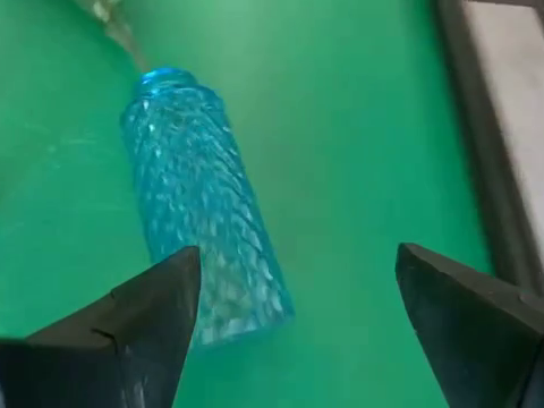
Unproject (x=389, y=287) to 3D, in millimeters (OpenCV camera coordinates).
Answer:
(65, 46, 206)

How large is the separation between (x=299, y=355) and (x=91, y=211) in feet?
0.44

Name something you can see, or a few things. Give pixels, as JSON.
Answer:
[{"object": "blue glass vase", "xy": [198, 194]}]

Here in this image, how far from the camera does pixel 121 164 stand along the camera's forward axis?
208mm

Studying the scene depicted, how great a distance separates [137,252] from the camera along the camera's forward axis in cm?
19.1

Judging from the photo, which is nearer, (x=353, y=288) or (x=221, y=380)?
(x=221, y=380)

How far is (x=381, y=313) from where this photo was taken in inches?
7.89

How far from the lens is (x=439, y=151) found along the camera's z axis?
0.25 m

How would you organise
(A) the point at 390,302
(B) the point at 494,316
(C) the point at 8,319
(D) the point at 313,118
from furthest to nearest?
1. (D) the point at 313,118
2. (A) the point at 390,302
3. (C) the point at 8,319
4. (B) the point at 494,316

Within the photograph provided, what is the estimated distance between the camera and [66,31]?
0.24m

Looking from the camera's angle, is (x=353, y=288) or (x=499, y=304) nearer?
(x=499, y=304)

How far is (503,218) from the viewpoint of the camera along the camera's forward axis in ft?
0.73

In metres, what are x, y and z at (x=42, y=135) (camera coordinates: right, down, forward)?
(-0.133, -0.040, 0.206)

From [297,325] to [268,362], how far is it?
23 millimetres

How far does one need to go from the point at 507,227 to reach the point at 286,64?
173 mm

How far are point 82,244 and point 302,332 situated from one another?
123mm

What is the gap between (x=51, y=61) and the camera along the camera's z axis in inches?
8.87

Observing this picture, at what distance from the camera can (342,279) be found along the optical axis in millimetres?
204
